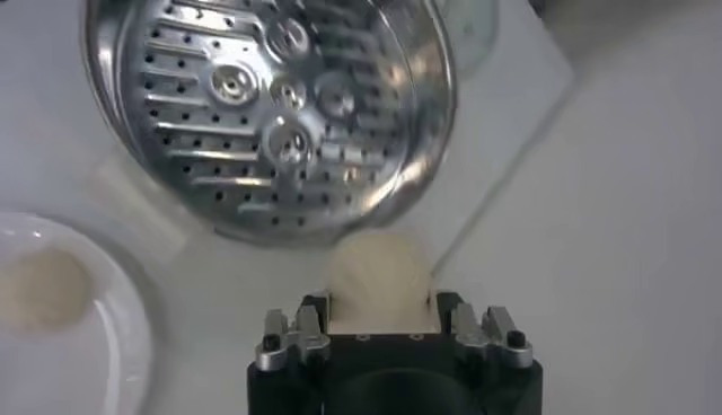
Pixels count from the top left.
Operator: Work out how far the spot at column 359, row 143 is from the camera's viewpoint.
Robot: About 37.9 centimeters
Operator: How far from the camera would you say the spot at column 25, row 88 is?
Robot: About 39.6 centimeters
Operator: Compare the depth of the spot at column 558, row 93 and the spot at column 35, row 205; which is closer to the camera?
Robot: The spot at column 35, row 205
Operator: How far does the spot at column 168, row 60 lie from the point of view of this shot?
Robot: About 32.1 centimeters
Operator: Roughly how far is the spot at column 25, row 88 from the spot at column 558, row 93 in the actual scene?
Robot: About 81.0 centimeters
Operator: the depth at the spot at column 352, row 152?
Robot: About 37.9 centimeters
Operator: Check: the spot at column 245, row 169 nearer than 50 centimeters to camera? (yes/no)
Robot: Yes
Operator: How far is the spot at column 359, row 143 to the spot at column 35, row 205?
Robot: About 35.1 centimeters
